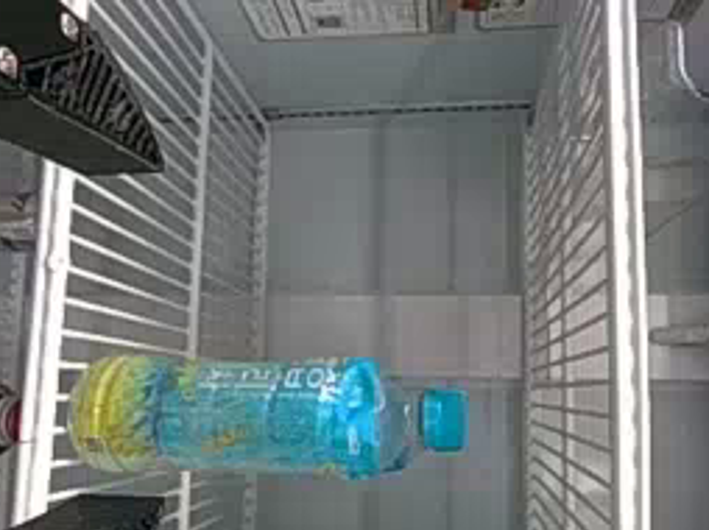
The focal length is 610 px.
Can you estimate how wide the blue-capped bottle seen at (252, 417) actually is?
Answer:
5.5 centimeters
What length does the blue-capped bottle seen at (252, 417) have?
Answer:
20.5 centimeters
